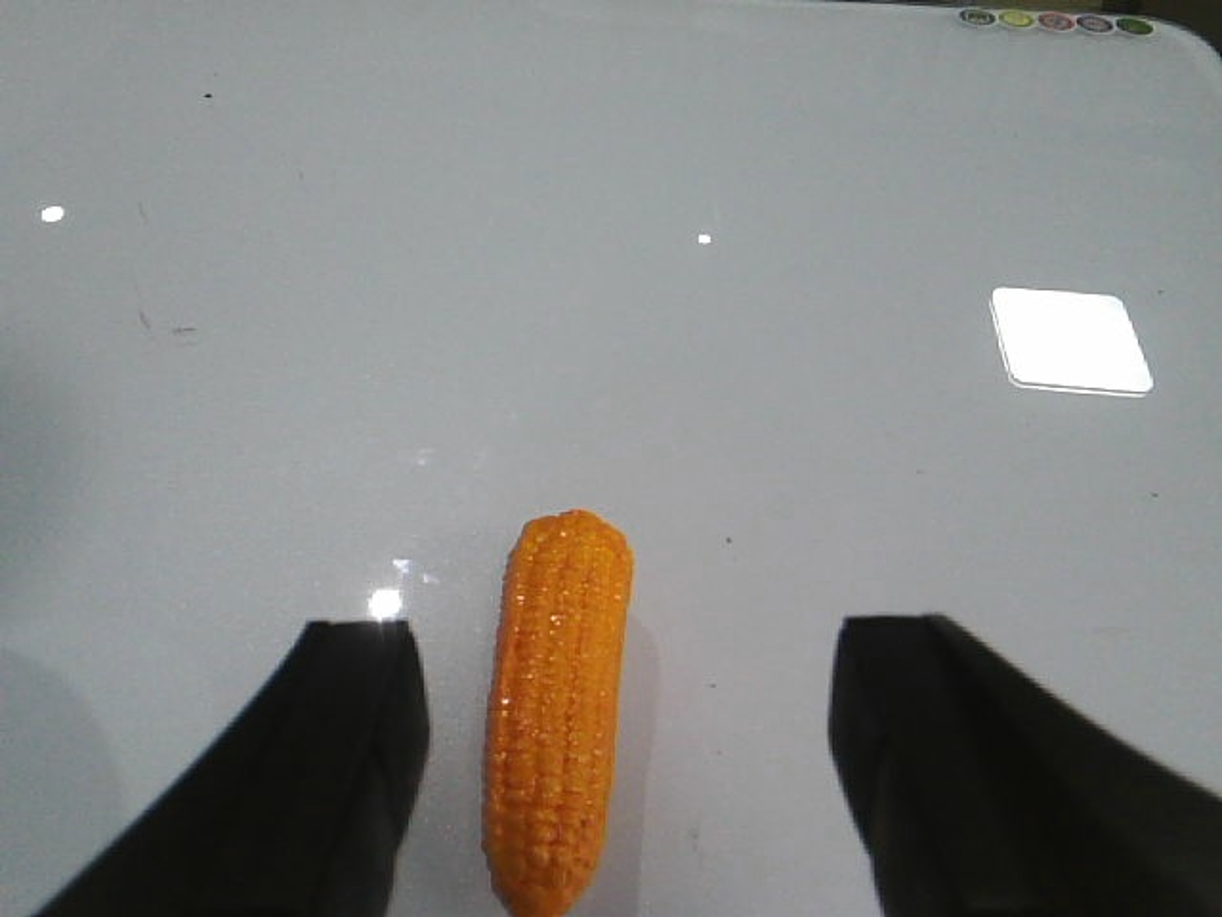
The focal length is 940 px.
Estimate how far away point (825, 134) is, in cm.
58.4
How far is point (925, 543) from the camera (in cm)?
38.4
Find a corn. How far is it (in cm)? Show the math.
Position in the image: (548, 763)
Edges: (490, 708), (616, 719)
Size in pixels = √((616 - 490)² + (719 - 708)²) = 126 px
Actual size ≈ 4.0 cm
Depth = focal length · actual size / size in pixels = 940 · 4.0 / 126 = 29.8 cm
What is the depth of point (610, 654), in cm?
30.9
